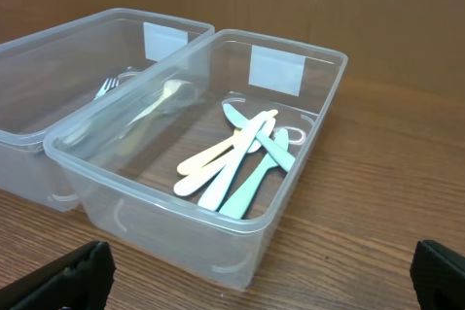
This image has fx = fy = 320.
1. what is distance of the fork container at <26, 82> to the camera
Around 15.7in
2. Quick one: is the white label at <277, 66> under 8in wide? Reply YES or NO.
YES
